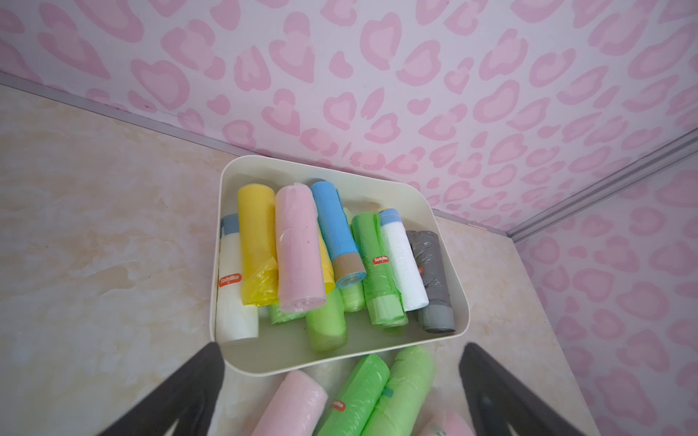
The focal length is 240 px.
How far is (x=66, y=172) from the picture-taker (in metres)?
0.298

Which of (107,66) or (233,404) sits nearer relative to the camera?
(233,404)

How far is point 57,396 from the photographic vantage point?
8.34 inches

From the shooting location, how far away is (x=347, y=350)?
284 mm

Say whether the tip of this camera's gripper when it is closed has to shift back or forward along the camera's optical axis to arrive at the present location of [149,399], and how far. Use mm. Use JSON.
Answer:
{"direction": "back", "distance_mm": 28}

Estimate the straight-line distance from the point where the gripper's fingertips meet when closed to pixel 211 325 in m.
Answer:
0.179

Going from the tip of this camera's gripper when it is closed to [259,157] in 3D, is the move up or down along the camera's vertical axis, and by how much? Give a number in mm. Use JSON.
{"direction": "up", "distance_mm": 128}

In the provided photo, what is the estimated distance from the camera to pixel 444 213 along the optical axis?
0.634 meters

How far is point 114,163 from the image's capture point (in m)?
0.328

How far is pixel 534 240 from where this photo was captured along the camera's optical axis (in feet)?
2.280

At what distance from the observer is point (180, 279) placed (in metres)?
0.296

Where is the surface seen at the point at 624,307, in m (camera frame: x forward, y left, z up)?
(0.524, -0.608, -0.181)

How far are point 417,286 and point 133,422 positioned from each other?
1.056ft

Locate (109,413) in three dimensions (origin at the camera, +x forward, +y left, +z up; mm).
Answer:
(220, 210, -166)

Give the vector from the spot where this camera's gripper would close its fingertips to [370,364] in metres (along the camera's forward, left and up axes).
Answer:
(0.209, -0.036, -0.122)

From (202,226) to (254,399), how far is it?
8.33 inches

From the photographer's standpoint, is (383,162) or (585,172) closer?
(383,162)

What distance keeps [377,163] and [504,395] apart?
45.9cm

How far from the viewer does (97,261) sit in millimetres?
270

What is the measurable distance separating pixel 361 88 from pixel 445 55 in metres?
0.126

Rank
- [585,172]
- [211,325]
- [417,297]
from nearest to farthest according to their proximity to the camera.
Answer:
1. [211,325]
2. [417,297]
3. [585,172]

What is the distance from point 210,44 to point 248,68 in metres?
0.051

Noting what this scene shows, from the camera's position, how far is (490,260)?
1.962 ft

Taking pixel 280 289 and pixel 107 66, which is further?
pixel 107 66

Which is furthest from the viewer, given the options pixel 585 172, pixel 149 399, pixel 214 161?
pixel 585 172

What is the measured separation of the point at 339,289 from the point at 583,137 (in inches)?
21.70

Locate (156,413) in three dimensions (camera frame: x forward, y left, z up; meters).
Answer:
(0.063, 0.048, -0.048)
